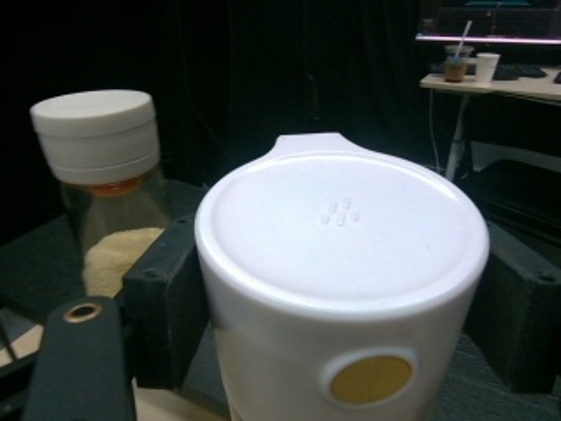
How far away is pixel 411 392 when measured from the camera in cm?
7.2

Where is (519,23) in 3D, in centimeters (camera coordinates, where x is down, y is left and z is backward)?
(-83.2, -106.6, -164.1)

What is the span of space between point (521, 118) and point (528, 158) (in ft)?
1.30

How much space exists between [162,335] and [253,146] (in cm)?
184.3

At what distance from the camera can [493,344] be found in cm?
7.8

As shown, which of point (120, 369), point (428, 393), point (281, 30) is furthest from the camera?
point (281, 30)

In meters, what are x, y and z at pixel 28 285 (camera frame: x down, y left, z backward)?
(0.055, 0.185, -0.288)

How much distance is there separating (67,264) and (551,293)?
32.7cm

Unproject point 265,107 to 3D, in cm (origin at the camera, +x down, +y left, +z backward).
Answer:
(-48.3, 6.8, -180.2)

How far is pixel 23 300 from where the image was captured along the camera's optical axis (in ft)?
0.90

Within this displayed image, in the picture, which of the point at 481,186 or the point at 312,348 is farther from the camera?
the point at 481,186

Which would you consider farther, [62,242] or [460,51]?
[460,51]

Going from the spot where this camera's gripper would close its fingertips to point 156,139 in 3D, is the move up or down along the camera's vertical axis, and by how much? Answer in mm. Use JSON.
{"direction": "up", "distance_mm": 48}

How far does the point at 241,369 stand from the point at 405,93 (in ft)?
7.66

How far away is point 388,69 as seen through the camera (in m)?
2.18

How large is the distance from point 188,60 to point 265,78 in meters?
0.39

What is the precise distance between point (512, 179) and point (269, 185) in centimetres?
153.3

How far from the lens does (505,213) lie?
1.21 meters

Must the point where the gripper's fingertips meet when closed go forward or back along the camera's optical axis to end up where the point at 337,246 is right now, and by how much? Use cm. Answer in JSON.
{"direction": "back", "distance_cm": 3.8}

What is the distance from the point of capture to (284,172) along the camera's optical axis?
0.10 m

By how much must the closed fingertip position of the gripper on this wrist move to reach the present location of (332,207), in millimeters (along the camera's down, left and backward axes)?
(-7, 2, 29)

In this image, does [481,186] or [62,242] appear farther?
[481,186]

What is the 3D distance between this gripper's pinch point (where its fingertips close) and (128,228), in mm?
149

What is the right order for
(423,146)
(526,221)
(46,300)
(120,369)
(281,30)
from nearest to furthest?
(120,369), (46,300), (526,221), (281,30), (423,146)

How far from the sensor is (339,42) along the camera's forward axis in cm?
204.2

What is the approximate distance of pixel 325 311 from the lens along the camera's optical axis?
6.1 centimetres

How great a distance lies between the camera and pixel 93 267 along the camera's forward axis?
0.753ft
